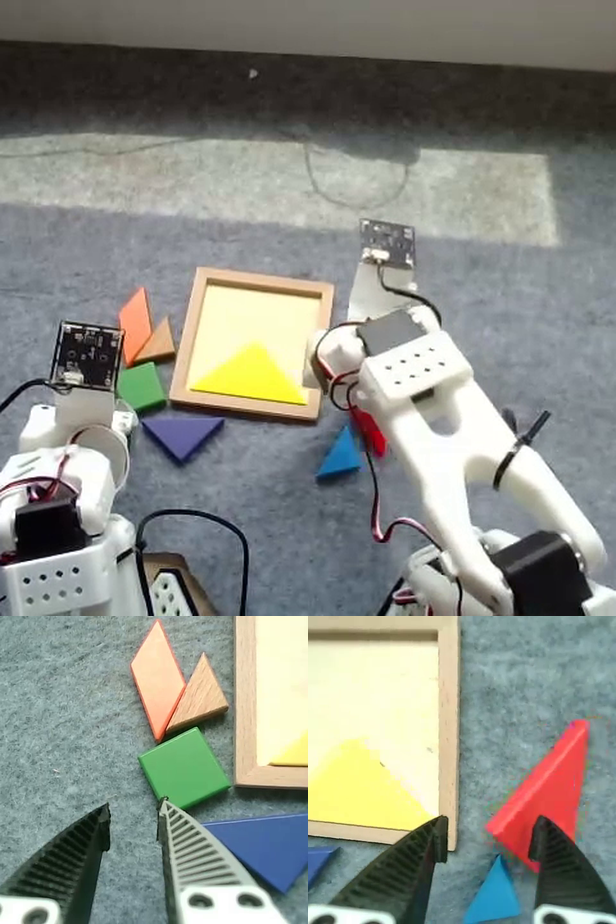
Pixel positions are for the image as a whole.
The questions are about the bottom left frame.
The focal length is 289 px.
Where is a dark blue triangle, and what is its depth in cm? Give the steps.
Location: (280, 840)
Edges: (267, 816), (273, 886)
Apparent size = sqrt((273 - 267)^2 + (886 - 816)^2) = 70 px
Physical size: about 3.0 cm
Distance = focal length * physical size / apparent size = 289 * 3.0 / 70 = 12.4 cm
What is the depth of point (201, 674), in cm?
15.5
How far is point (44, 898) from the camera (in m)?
0.076
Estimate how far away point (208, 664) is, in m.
0.155
